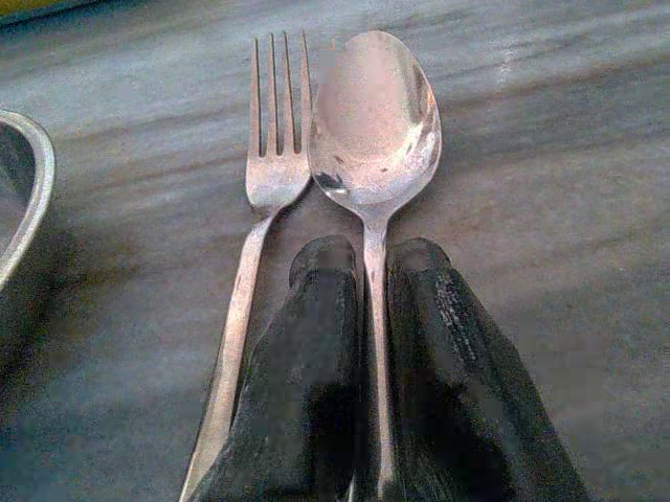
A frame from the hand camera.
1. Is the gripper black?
Yes, it's black.
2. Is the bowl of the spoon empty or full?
The bowl of the spoon is empty.
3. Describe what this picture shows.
A fork and a spoon lie side by side on a streaky grey surface, with two black gripper fingers on either side of the spoon's handle and part of a round metal-rimmed object at the left edge.
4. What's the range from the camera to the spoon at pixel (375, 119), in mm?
129 mm
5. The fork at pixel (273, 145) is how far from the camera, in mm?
131 mm
